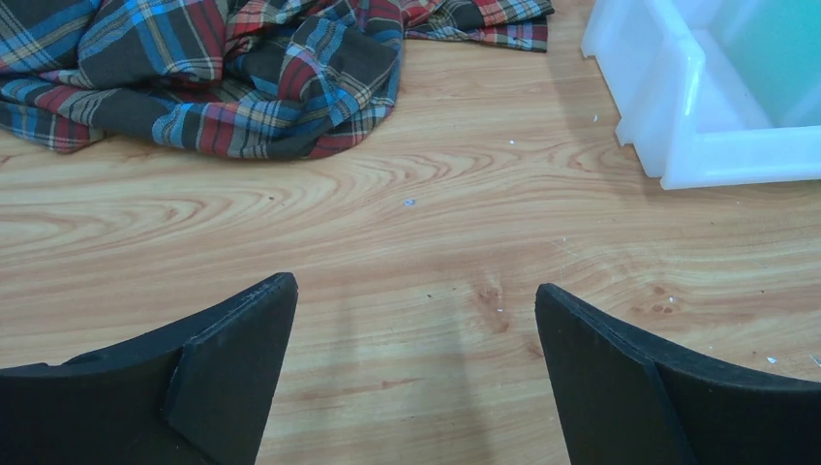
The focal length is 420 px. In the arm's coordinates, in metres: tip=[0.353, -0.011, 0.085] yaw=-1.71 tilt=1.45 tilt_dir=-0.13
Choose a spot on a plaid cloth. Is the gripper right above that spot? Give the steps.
Plaid cloth: pixel (229, 77)
Spot straight below the gripper: (423, 353)
Gap right in the picture ≈ -0.140 m
Gap up in the picture ≈ 0.191 m
Picture right, in the arm's axes = (cos(yaw), sin(yaw)) = (cos(-1.71), sin(-1.71)) = (-0.139, -0.990)
Picture up, in the arm's axes = (-sin(yaw), cos(yaw)) = (0.990, -0.139)
Move = gap right · picture right + gap up · picture up = -0.140 · (-0.139, -0.990) + 0.191 · (0.990, -0.139) = (0.209, 0.112) m
Goal = tip + move = (0.353, -0.011) + (0.209, 0.112) = (0.562, 0.101) m
Length of the move = √(0.209² + 0.112²) = 0.237 m
Lined up (within 0.02 m)? 0.237 ≥ 0.02, so no
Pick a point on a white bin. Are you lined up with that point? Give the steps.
White bin: pixel (753, 84)
Spot straight below the gripper: (423, 353)
Gap right in the picture ≈ 0.231 m
Gap up in the picture ≈ 0.187 m
Picture right, in the arm's axes = (cos(yaw), sin(yaw)) = (cos(-1.71), sin(-1.71)) = (-0.139, -0.990)
Picture up, in the arm's axes = (-sin(yaw), cos(yaw)) = (0.990, -0.139)
Move = gap right · picture right + gap up · picture up = 0.231 · (-0.139, -0.990) + 0.187 · (0.990, -0.139) = (0.153, -0.255) m
Goal = tip + move = (0.353, -0.011) + (0.153, -0.255) = (0.506, -0.266) m
Length of the move = √(0.153² + (-0.255)²) = 0.297 m
Lined up (within 0.02 m)? 0.297 ≥ 0.02, so no
